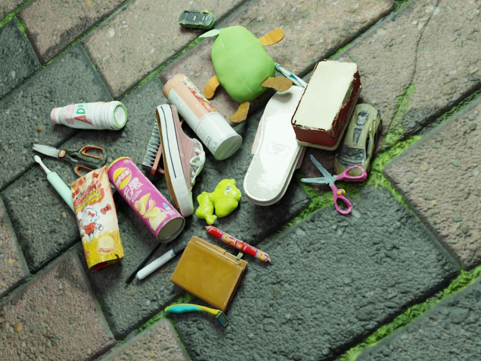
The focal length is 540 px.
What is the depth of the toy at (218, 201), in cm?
112.0
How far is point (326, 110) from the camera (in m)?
0.995
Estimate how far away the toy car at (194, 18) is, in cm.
129.9
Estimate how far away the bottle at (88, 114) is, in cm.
131.5
